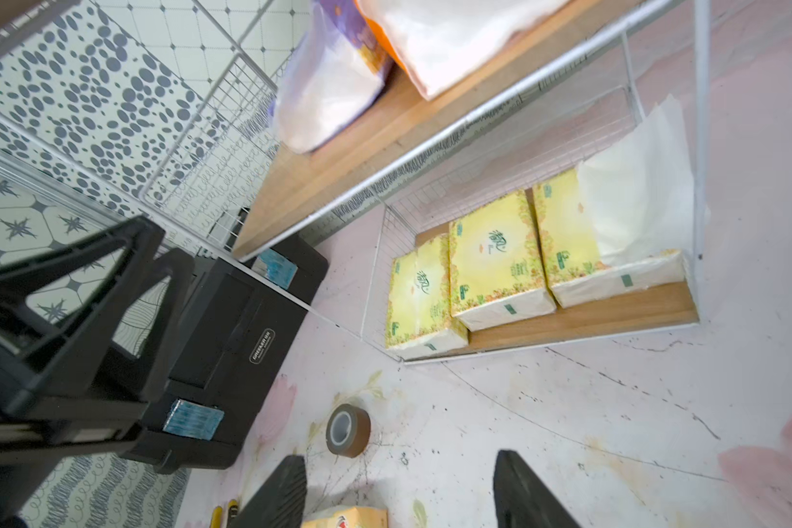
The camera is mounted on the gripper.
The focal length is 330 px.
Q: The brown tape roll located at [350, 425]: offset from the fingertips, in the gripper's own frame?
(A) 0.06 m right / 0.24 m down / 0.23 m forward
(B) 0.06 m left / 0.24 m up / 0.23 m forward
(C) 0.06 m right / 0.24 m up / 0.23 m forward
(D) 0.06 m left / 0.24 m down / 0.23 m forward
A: D
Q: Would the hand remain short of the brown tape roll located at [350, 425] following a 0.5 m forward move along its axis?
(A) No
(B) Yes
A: A
